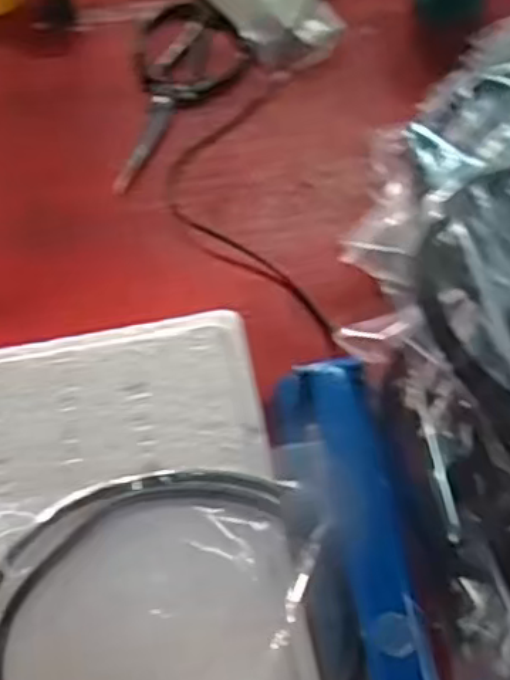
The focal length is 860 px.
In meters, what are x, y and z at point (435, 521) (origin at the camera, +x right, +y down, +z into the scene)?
(0.123, 0.125, 0.583)

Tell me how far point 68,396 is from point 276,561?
193 mm

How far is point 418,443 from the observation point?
24.05 inches

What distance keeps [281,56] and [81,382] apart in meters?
0.390

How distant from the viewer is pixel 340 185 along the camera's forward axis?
77.7 cm

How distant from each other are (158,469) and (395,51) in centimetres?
47.1

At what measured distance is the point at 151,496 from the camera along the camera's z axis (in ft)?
1.906

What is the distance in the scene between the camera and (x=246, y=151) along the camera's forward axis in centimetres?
79.7

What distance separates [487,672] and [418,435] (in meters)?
0.167

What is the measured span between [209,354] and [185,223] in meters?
0.178

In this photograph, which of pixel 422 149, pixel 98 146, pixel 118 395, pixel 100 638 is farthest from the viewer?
pixel 98 146

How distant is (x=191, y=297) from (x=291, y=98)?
21.5cm

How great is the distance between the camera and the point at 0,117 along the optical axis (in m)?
0.806

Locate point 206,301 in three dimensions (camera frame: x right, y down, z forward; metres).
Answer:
(-0.042, -0.032, 0.746)

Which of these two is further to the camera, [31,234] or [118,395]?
[31,234]

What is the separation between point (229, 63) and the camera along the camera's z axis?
83.3 cm

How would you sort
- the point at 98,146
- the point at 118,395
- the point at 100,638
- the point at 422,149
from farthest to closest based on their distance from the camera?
the point at 98,146 → the point at 422,149 → the point at 118,395 → the point at 100,638

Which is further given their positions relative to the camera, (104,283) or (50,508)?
(104,283)

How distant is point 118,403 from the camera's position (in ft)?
2.037

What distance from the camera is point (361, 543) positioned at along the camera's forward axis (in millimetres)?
552

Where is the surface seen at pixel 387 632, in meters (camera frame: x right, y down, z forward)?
(0.079, 0.176, 0.505)

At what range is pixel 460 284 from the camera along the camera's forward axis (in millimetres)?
628

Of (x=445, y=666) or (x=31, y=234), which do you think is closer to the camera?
(x=445, y=666)
